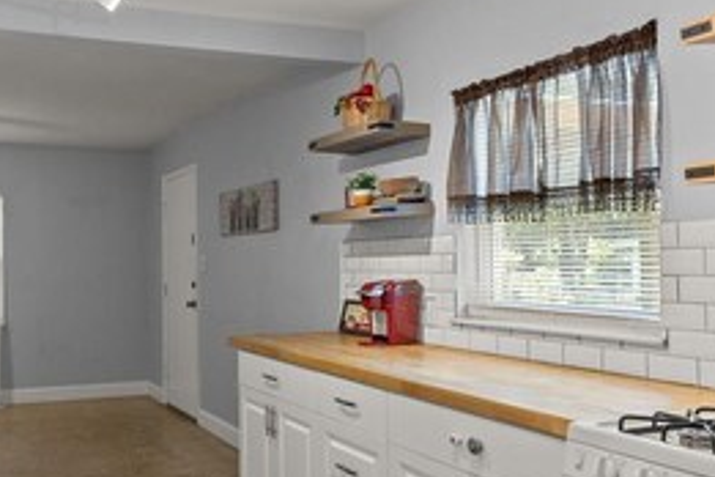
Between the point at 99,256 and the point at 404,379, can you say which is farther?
the point at 99,256

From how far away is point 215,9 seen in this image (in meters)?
3.76

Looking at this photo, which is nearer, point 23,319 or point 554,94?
point 554,94

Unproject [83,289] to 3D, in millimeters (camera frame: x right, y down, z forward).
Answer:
(-2521, 467, 7086)

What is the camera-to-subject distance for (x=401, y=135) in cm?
370

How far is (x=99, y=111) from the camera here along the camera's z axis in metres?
5.54

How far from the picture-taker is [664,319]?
2660mm

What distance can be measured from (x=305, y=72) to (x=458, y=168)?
5.08 feet

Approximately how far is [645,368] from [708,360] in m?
0.21

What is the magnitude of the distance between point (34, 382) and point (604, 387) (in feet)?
18.6

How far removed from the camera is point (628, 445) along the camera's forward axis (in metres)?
1.76

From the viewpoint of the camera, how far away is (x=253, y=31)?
3.95 metres

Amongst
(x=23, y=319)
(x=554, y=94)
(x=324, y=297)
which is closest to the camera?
(x=554, y=94)

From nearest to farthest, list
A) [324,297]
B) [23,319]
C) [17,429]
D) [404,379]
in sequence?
[404,379] < [324,297] < [17,429] < [23,319]

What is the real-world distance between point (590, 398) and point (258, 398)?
5.38 ft

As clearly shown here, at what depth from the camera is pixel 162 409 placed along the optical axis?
21.7ft

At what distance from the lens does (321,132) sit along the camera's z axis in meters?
4.59

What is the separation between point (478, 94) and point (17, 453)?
371cm

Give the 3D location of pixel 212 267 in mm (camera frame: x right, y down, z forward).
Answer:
(-1104, 216, 5934)

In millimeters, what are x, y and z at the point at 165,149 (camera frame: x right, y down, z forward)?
(-1713, -783, 6965)

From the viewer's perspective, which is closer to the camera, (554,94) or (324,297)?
(554,94)

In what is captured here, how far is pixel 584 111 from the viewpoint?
2.93m

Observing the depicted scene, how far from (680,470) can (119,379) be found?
632 cm
